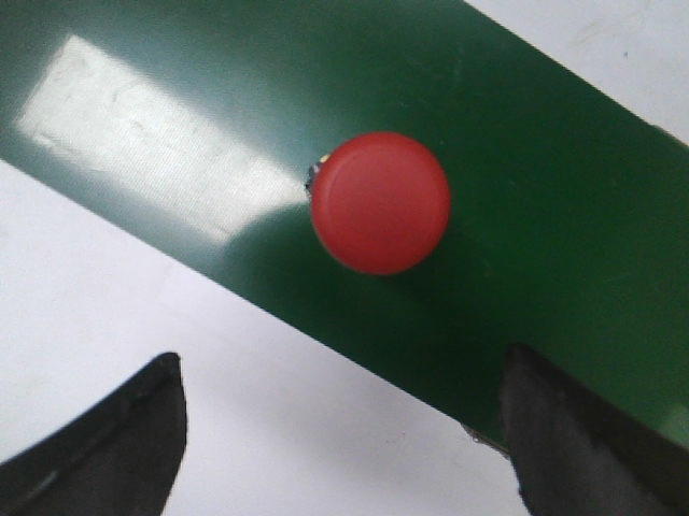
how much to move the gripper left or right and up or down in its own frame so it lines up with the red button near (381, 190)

To line the gripper up with the red button near (381, 190) in its own frame, it should move 0.006m right and 0.040m up.

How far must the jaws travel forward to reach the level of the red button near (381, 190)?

Projected onto the approach axis, the distance from the fingertips to the red button near (381, 190) comes to 0.019m.

